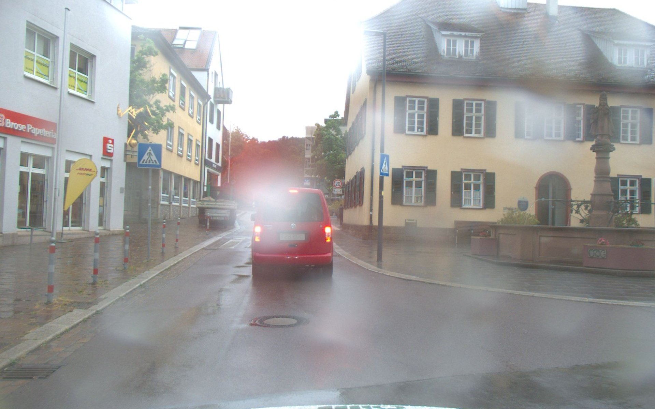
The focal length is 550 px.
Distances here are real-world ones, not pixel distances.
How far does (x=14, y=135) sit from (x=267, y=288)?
10089 mm

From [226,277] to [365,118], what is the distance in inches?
604

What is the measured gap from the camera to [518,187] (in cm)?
2481

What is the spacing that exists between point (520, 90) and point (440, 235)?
23.9 feet

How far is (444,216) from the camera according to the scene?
80.4 feet

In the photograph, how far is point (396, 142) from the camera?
24.6 meters

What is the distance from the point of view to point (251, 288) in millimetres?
10212

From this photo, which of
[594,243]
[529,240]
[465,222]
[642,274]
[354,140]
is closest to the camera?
[642,274]

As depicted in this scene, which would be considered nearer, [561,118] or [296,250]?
[296,250]

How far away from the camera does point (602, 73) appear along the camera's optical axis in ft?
83.3

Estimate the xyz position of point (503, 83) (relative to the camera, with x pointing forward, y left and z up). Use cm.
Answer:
(2457, -761, 500)

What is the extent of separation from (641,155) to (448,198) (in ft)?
30.1

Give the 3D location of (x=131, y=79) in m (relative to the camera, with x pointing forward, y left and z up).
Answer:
(23.20, 8.48, 4.87)

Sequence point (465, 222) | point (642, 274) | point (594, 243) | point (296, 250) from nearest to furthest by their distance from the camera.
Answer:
1. point (296, 250)
2. point (642, 274)
3. point (594, 243)
4. point (465, 222)

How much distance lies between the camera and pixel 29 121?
16.7 metres

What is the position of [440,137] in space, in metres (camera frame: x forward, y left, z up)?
(24.69, -4.84, 2.70)

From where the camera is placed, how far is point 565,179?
987 inches

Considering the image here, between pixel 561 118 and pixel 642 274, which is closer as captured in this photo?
pixel 642 274

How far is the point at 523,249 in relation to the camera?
48.8 ft

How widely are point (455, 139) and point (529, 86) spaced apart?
4.02m

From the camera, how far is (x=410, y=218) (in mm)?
24484

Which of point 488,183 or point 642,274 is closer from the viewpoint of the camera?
point 642,274

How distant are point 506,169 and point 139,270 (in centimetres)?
1778
